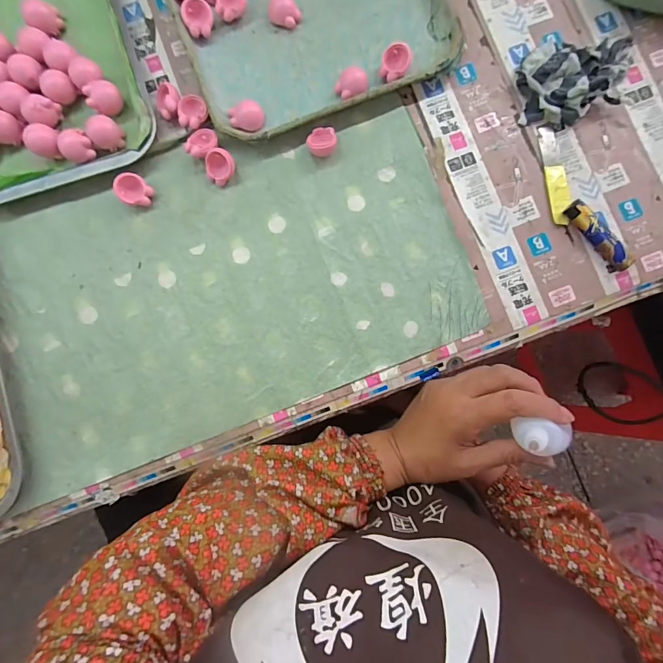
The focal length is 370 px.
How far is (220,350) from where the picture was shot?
1.197 ft

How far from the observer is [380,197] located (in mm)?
375

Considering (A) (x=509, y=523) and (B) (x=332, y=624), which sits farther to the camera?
(A) (x=509, y=523)

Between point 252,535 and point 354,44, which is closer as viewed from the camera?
point 252,535

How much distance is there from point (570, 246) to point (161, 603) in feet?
1.453

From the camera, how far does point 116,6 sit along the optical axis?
1.217ft

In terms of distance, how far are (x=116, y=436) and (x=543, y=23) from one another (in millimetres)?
595

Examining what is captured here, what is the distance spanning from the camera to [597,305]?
368mm

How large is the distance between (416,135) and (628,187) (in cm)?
21.6

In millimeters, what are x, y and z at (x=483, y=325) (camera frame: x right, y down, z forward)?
(148, -6, 364)

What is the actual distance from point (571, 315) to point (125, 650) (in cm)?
43.4

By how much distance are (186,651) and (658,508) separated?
46.25 inches

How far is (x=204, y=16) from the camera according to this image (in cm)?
36.8

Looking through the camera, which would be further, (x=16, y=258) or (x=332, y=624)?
(x=16, y=258)

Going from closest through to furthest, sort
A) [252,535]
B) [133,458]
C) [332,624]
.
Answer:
1. [332,624]
2. [252,535]
3. [133,458]

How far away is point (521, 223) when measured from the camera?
1.216ft

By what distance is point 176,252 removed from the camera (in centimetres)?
37.1

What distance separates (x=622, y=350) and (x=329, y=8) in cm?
68.6

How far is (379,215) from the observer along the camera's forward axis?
374mm

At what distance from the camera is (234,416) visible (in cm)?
36.0

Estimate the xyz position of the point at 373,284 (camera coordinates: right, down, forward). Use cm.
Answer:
(4.2, -4.6, 37.0)

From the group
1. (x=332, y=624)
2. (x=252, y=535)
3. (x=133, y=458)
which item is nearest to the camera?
(x=332, y=624)

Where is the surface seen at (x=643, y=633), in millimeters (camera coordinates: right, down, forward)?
(255, 247, 305)
